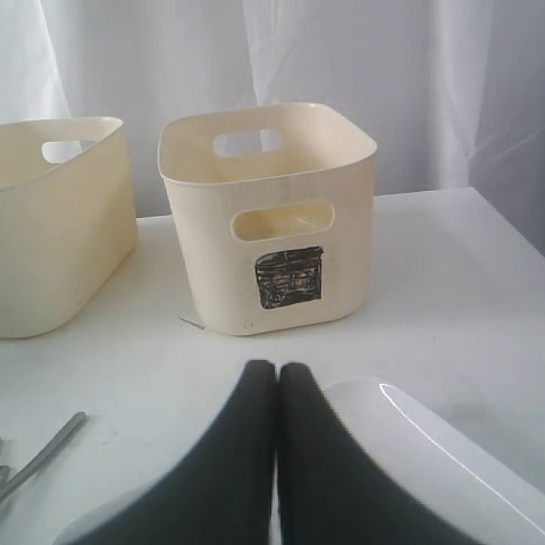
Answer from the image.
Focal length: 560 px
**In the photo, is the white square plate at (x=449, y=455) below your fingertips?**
Yes

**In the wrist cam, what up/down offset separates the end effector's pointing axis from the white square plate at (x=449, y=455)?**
Down 16.5 cm

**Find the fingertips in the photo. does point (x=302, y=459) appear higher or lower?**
Lower

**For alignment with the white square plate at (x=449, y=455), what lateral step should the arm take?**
Right 10.7 cm

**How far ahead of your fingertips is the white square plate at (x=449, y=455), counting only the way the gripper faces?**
17.4 cm

